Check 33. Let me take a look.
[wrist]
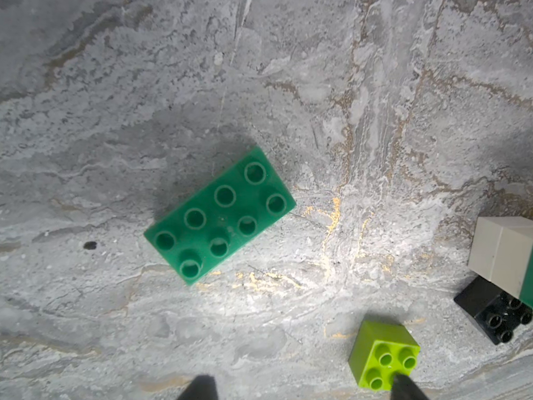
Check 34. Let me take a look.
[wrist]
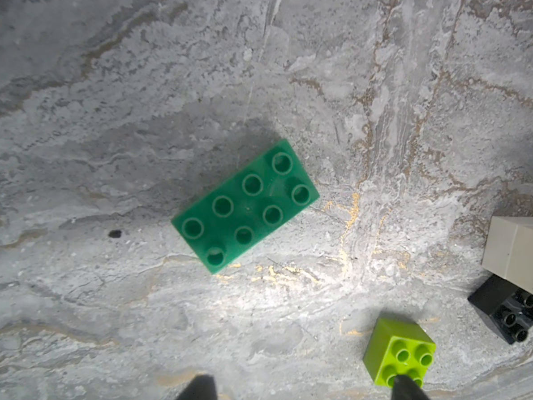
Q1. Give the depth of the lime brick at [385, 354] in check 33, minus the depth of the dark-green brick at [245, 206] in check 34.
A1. 34 millimetres.

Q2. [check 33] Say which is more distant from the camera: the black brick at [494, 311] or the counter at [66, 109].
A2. The black brick.

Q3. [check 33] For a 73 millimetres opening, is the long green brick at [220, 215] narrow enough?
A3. Yes.

